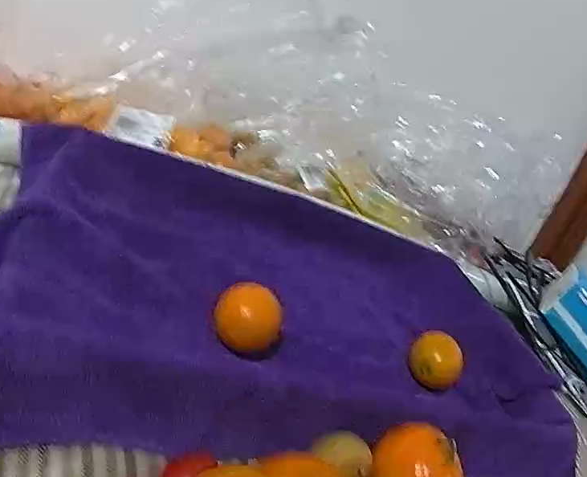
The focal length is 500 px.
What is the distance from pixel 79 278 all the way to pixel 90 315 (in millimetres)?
22

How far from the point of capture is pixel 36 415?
139 millimetres

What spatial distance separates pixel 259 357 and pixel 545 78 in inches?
24.41

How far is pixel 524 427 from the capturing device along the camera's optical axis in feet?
0.77

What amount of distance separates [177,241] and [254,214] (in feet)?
0.27

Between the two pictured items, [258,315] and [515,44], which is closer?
[258,315]

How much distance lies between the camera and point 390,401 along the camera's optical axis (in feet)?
0.65

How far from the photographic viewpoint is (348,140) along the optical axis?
0.47 metres

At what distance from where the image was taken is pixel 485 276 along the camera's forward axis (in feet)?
1.61

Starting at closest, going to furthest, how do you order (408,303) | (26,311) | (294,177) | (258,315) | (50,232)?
(26,311), (50,232), (258,315), (408,303), (294,177)

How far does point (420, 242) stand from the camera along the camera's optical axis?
44.0cm

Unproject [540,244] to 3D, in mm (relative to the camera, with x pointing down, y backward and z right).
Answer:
(-14, -760, 414)

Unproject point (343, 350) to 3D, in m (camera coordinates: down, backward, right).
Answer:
(0.063, -0.276, 0.029)

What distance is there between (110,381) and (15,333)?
0.117ft

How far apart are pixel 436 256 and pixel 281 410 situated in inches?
11.16

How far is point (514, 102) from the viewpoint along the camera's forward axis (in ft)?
2.04

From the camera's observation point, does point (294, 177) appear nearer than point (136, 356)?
No

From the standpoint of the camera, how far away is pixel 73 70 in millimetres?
398

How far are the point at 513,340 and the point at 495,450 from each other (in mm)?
126

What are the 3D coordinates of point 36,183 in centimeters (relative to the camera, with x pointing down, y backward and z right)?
(-3.6, -23.7, -13.3)

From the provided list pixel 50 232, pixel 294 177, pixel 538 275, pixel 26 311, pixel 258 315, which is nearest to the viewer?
pixel 26 311

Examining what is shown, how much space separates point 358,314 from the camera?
32.7 cm

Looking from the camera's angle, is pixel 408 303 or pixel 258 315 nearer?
pixel 258 315
